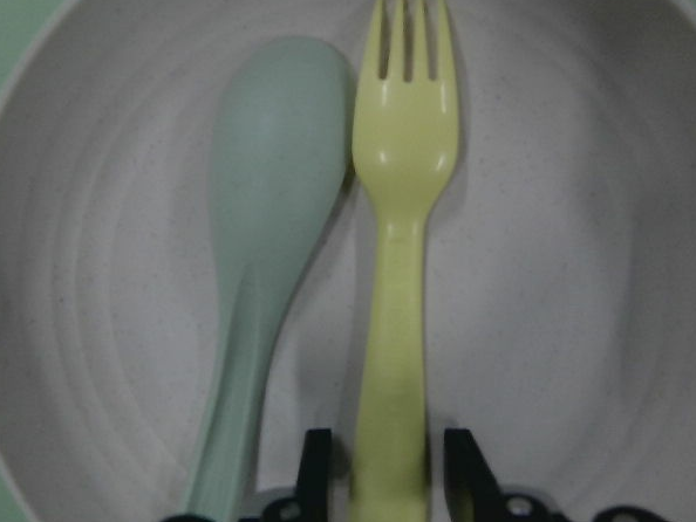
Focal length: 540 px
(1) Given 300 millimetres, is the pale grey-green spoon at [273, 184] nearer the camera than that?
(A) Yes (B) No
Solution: (A)
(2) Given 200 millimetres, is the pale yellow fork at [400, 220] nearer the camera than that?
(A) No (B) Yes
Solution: (B)
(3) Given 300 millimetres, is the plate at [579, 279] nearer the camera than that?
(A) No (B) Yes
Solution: (B)
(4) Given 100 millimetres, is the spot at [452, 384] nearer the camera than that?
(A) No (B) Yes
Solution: (A)
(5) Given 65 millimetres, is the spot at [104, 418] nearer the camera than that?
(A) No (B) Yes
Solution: (A)
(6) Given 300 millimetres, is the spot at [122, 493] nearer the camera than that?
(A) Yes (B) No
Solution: (A)
